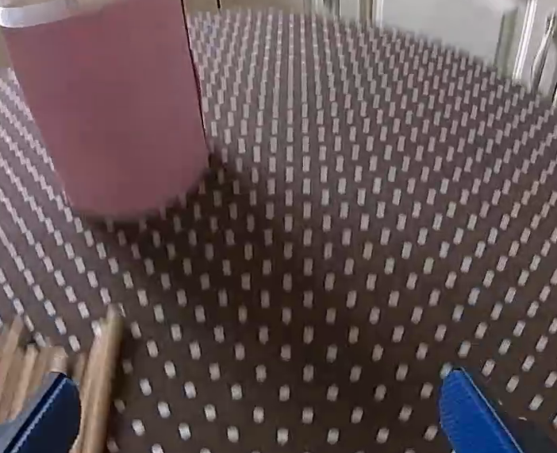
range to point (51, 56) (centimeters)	16.9
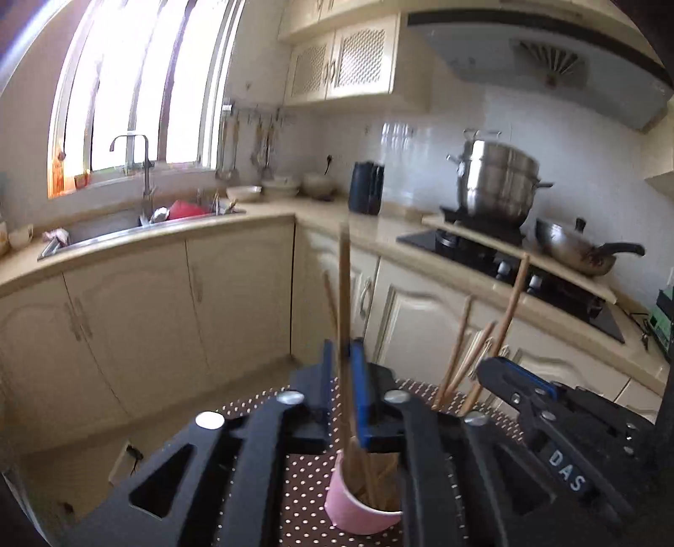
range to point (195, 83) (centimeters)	92.5
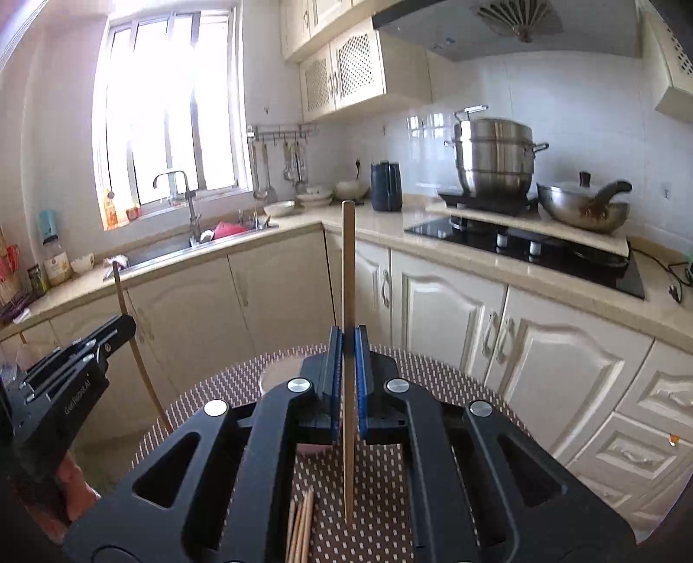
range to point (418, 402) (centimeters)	7.1
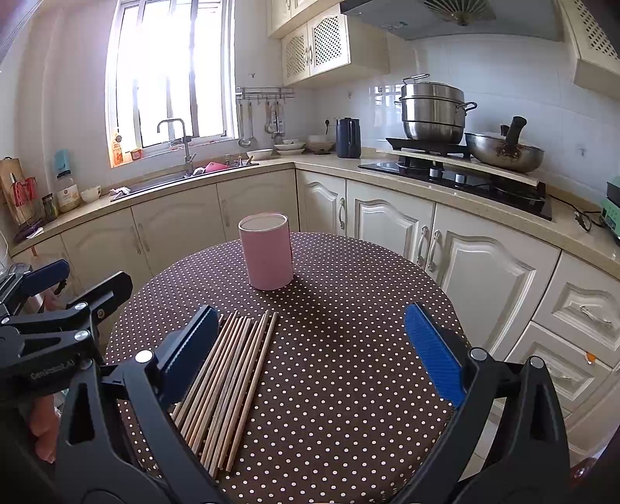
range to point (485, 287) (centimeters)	55.2
